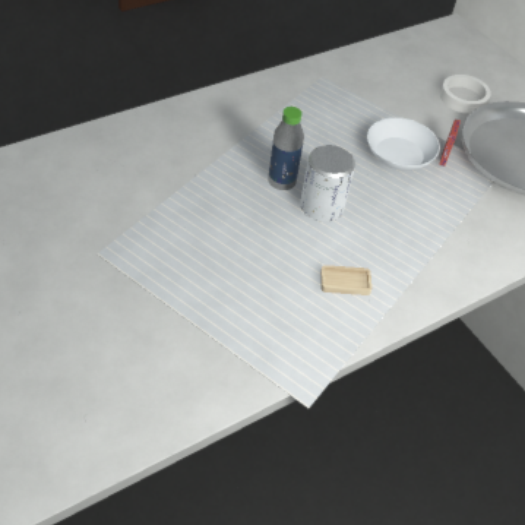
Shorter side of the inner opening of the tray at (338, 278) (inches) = 1.4
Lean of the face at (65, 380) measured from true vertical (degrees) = 90
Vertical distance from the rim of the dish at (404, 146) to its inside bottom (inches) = 1.1
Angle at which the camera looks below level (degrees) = 51
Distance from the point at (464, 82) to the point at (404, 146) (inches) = 9.9
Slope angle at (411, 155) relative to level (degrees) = 0
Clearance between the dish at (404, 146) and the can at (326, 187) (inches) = 4.1
